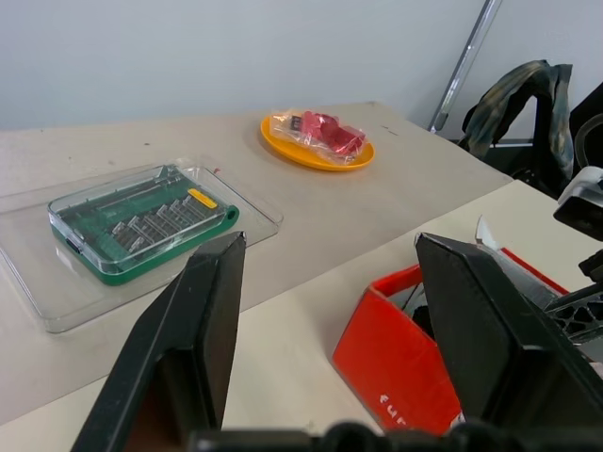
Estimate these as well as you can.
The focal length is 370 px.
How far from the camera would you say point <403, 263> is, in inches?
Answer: 16.3
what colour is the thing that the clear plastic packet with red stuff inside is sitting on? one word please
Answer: yellow
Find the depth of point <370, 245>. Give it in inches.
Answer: 16.8
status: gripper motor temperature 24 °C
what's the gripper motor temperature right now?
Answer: the gripper motor is at 24 °C.
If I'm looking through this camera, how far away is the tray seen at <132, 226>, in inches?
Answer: 12.9
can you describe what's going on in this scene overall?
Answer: A dark two-fingered gripper is reaching over pale tabletops that meet at a seam, with a plain light wall behind. On the table there's a green case with a clear lid on a transparent tray, and a plastic-wrapped red item on a round dish. A red open box sits near the right finger, with some dark equipment off to the right.
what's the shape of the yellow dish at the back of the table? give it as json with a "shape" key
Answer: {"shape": "round"}
